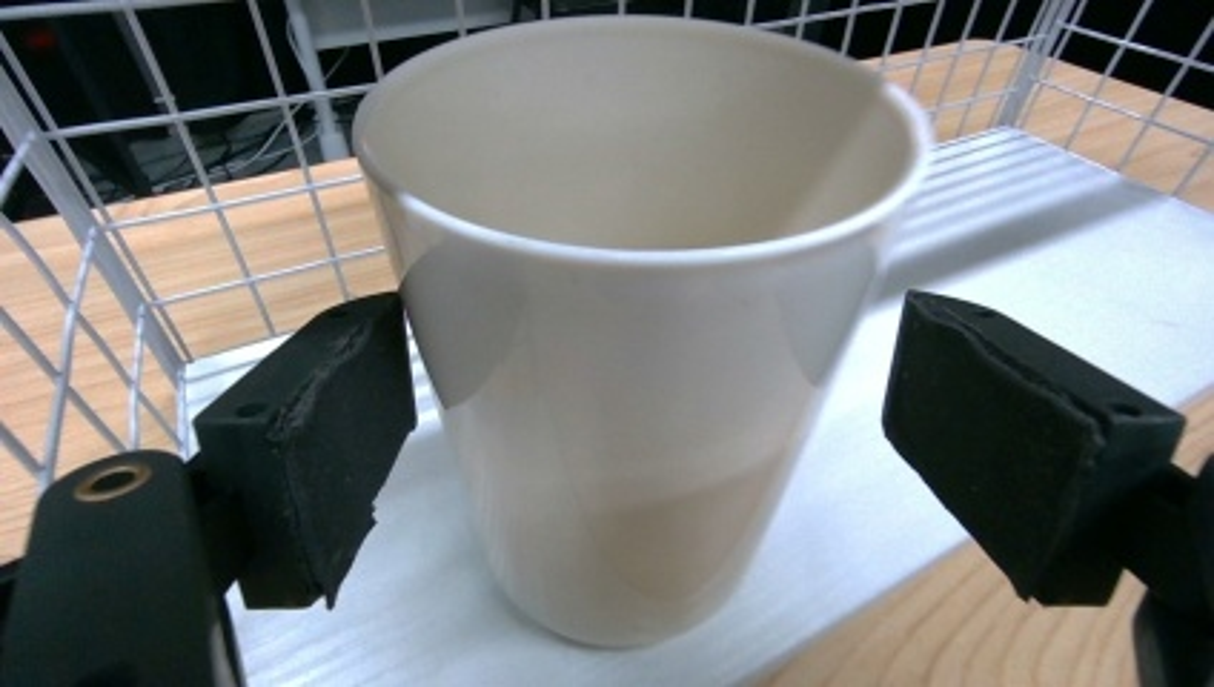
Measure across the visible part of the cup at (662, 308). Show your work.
Real span ≈ 5.7 cm
Edge pixels: (433, 379), (887, 240)
Apparent span = √((887 − 433)² + (379 − 240)²) = 475 px
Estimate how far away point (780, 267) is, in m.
0.058
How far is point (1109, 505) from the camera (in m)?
0.068
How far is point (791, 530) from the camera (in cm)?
14.9
